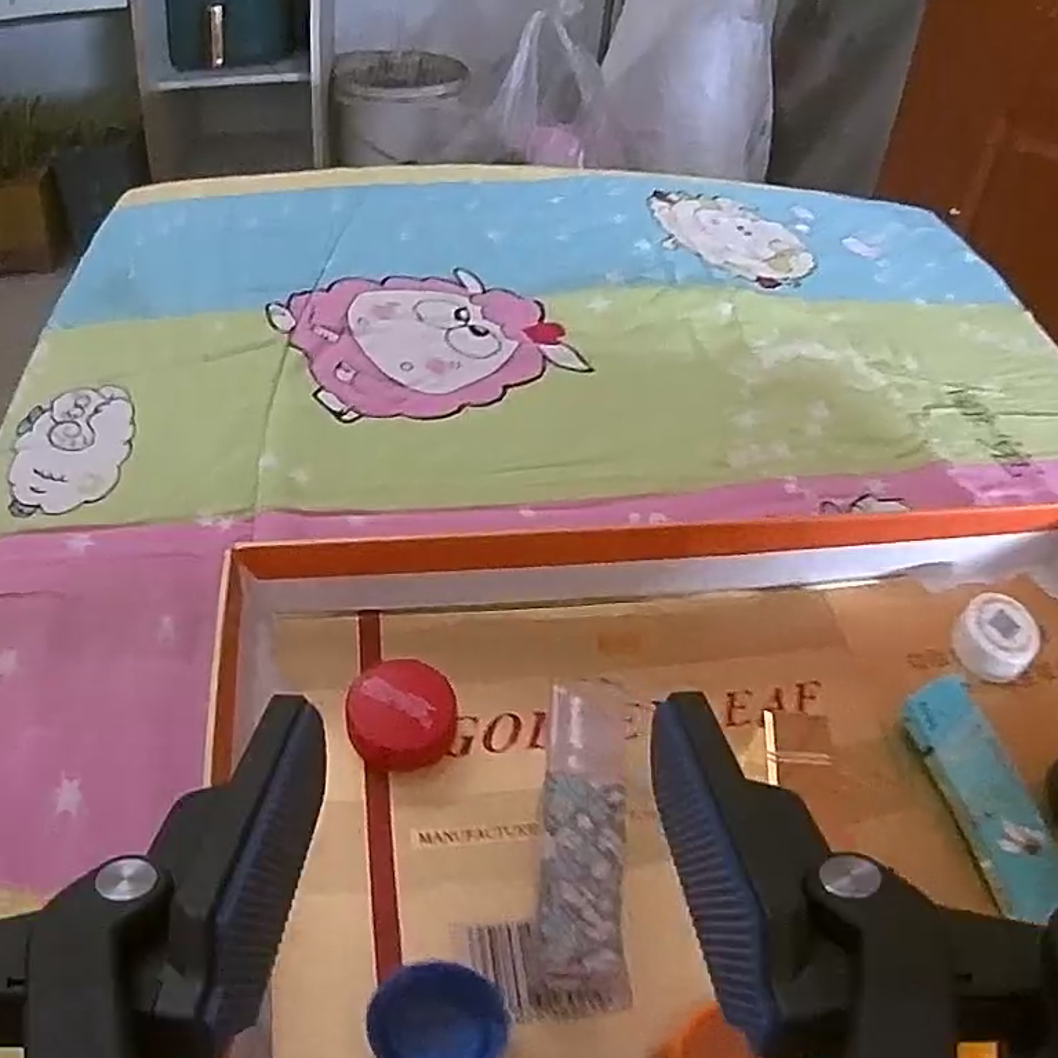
Given the white cap at [996, 636] and the blue cap at [436, 1022], the farther one from the lens is the white cap.
The red bottle cap at [399, 704] appears at a camera distance of 21.6 centimetres.
The real-world width of the red bottle cap at [399, 704] is close to 2.8 centimetres.
The segment joining the white cap at [996, 636] and the red bottle cap at [399, 704] has a length of 19.1 centimetres.
